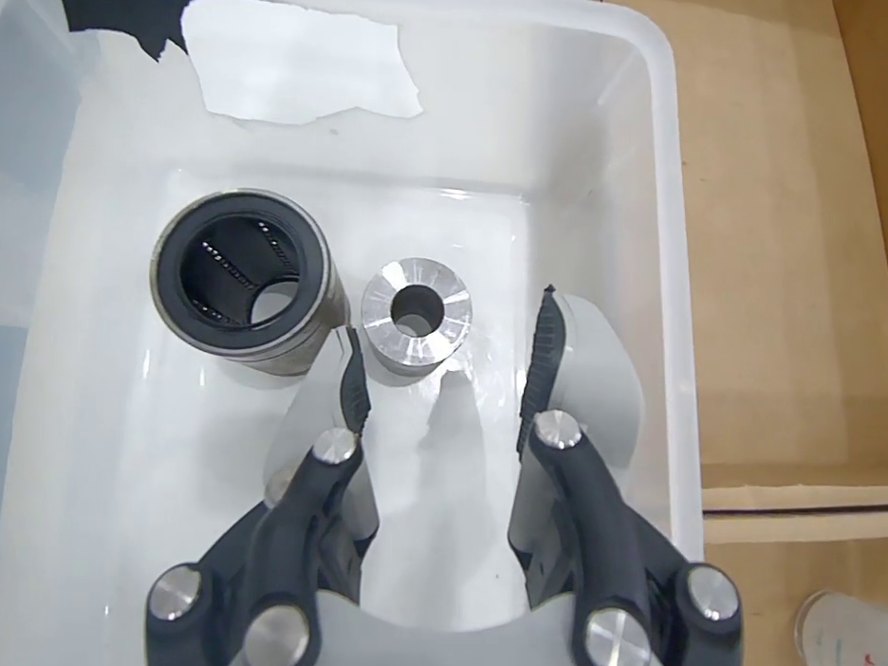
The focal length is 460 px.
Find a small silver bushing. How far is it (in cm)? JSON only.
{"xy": [416, 317], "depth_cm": 17.7}
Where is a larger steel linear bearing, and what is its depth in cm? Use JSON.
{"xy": [240, 287], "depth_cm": 17.9}
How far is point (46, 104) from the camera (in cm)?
13.5
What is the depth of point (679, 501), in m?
0.112
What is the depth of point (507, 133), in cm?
18.4
